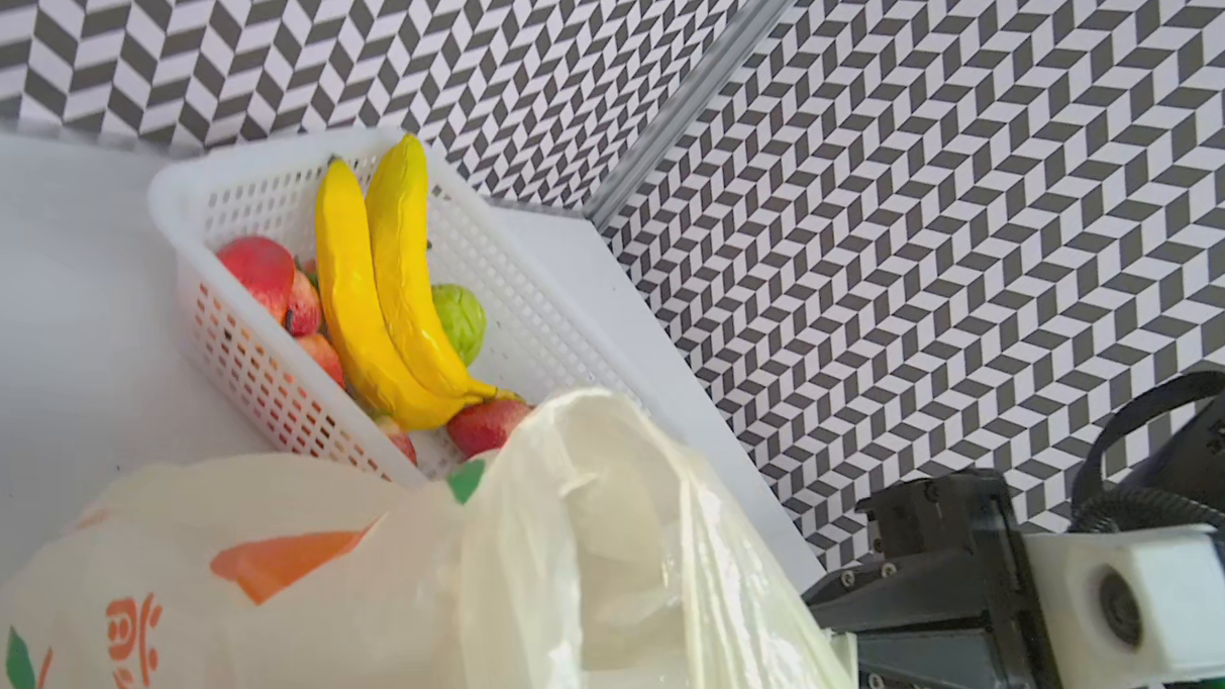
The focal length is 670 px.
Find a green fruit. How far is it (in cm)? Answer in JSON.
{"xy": [458, 311], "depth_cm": 51.4}
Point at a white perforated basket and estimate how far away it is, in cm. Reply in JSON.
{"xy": [230, 194], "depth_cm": 39.2}
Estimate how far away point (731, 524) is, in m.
0.14
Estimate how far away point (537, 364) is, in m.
0.57
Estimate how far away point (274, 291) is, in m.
0.40
